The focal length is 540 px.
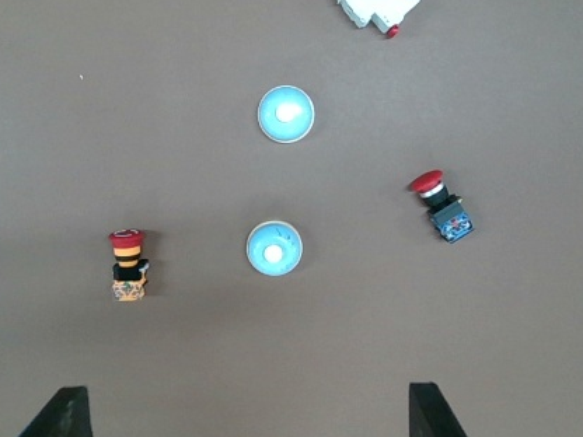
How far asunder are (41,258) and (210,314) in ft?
0.688

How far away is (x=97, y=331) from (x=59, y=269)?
0.282 feet

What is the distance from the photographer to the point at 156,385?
0.658 meters

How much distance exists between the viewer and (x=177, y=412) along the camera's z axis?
663mm

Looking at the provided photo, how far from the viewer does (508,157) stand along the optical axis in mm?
618

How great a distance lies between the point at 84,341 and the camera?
0.649m

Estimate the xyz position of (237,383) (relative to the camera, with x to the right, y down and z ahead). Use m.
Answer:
(-0.065, 0.197, 0.657)

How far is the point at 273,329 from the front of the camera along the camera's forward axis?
2.126ft

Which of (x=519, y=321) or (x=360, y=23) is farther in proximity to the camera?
(x=519, y=321)

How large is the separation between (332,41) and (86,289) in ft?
1.330

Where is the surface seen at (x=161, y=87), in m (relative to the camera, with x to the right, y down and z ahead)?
(-0.147, -0.149, 0.608)

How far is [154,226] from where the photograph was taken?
0.630m

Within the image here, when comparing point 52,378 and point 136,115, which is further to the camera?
point 52,378

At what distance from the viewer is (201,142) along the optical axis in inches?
24.28

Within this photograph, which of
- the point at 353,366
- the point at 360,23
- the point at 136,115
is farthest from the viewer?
the point at 353,366

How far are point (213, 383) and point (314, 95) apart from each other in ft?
1.181

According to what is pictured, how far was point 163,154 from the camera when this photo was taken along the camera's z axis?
0.619 meters

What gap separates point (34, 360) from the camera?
65.2cm

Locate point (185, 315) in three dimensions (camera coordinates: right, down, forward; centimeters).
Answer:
(-12.5, 11.5, 64.5)

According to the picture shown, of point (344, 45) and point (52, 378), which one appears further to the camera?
point (52, 378)

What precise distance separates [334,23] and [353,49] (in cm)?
3.7

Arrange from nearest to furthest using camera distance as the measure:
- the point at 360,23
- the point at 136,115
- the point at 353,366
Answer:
the point at 360,23 < the point at 136,115 < the point at 353,366

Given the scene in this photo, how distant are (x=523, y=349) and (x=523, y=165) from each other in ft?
0.716
